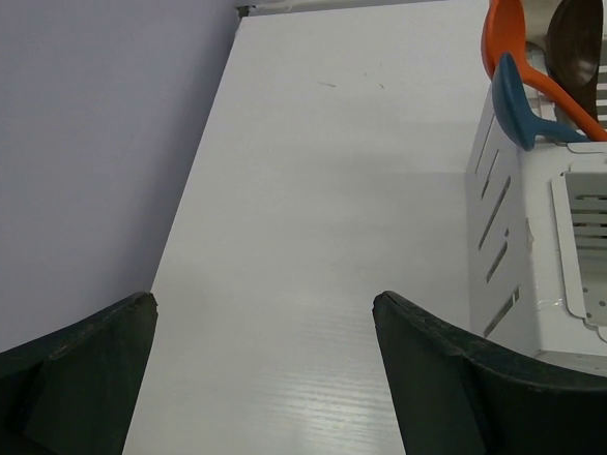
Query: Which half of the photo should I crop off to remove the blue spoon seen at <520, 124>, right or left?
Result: Right
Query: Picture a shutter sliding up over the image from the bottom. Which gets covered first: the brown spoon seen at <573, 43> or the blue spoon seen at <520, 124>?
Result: The blue spoon
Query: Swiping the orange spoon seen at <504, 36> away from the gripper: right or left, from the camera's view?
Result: Right
